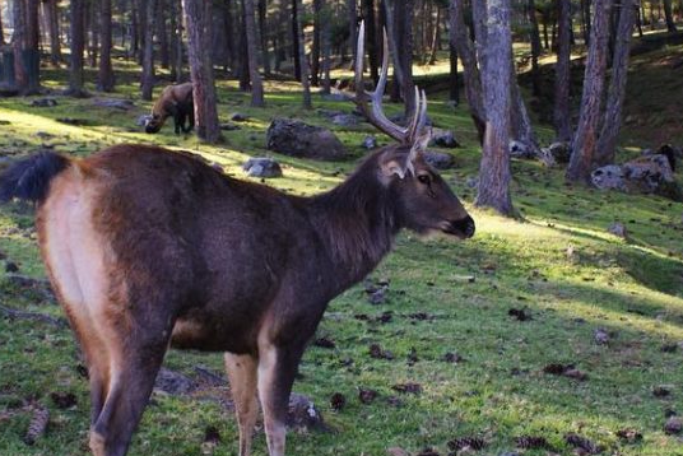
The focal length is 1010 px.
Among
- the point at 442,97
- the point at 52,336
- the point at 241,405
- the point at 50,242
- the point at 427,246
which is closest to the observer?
the point at 50,242

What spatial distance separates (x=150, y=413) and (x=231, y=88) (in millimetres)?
41078

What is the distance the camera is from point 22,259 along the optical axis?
11.4m

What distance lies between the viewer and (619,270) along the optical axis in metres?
15.1

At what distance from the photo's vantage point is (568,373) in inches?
382

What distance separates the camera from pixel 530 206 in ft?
67.7

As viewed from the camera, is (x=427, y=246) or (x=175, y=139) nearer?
(x=427, y=246)

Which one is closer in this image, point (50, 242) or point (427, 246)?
point (50, 242)

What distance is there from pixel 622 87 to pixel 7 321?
22905 mm

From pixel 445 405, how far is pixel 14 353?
3544mm

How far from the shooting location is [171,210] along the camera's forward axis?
18.4 ft

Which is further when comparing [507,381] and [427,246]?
[427,246]

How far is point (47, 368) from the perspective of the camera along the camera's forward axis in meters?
7.85

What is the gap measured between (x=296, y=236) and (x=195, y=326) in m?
1.04

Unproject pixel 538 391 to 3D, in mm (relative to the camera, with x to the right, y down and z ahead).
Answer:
(1757, 1465, 9059)

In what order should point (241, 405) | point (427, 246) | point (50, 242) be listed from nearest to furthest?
point (50, 242), point (241, 405), point (427, 246)

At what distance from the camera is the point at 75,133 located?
25.3m

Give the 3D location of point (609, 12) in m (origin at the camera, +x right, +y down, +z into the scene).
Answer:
(6.20, -4.99, 23.76)

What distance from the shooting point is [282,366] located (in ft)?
20.2

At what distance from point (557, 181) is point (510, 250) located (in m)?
10.2

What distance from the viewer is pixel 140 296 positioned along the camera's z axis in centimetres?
533

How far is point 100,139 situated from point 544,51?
44255 millimetres

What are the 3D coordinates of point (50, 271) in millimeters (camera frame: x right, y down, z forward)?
(-1606, 243, 5537)
